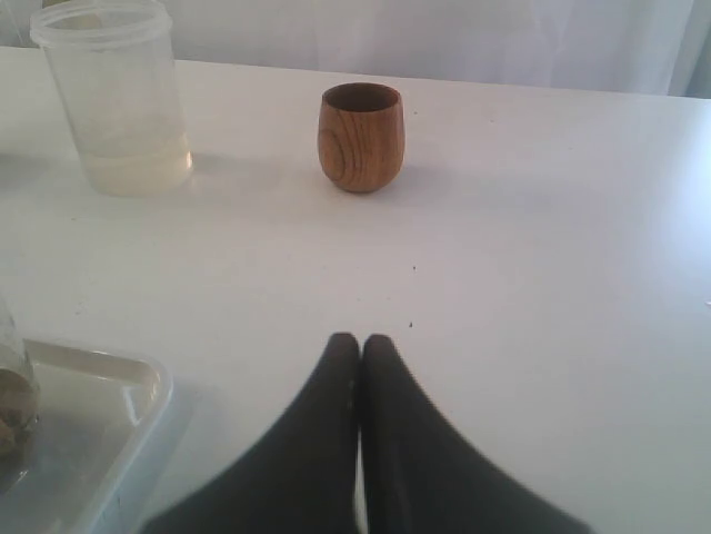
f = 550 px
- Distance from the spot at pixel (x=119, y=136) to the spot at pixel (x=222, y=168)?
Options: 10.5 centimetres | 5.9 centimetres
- 10.5 centimetres
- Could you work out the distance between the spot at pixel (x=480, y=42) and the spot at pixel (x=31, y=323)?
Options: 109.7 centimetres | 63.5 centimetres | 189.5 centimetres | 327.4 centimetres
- 63.5 centimetres
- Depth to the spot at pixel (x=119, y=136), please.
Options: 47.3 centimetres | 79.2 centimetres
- 47.3 centimetres
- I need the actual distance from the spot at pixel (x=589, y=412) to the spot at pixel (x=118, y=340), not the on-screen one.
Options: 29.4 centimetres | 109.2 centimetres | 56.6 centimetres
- 29.4 centimetres
